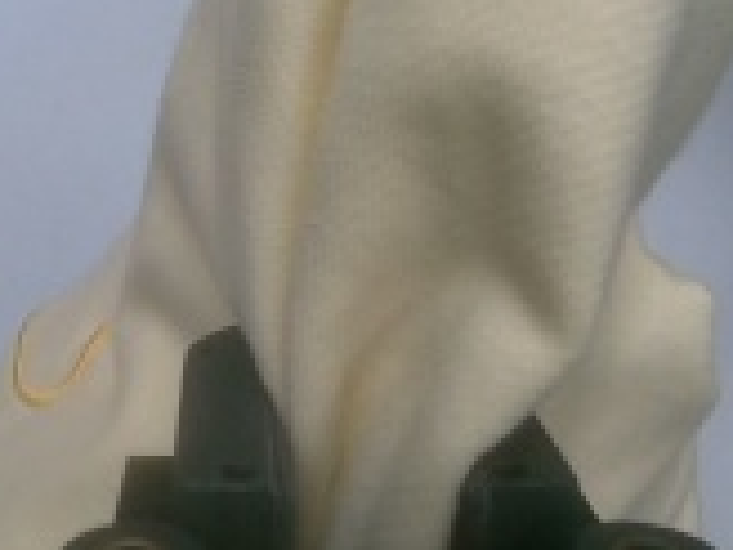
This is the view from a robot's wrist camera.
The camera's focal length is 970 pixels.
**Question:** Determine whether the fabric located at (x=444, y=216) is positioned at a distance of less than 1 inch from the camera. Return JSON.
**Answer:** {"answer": false}

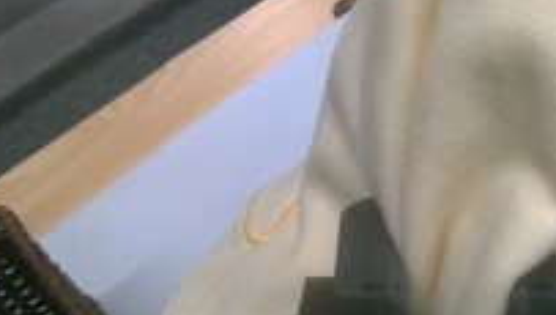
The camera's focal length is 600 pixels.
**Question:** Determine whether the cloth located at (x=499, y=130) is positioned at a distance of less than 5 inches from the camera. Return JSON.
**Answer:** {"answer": true}

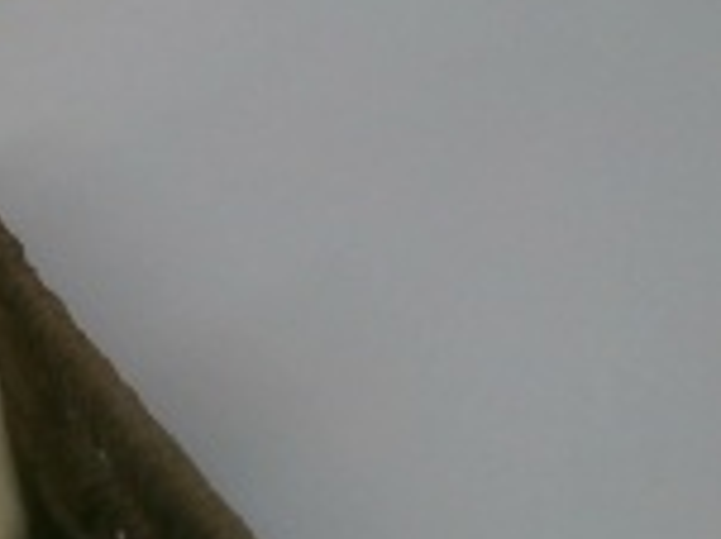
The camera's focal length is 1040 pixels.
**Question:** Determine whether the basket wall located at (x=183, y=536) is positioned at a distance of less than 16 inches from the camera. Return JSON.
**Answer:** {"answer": true}

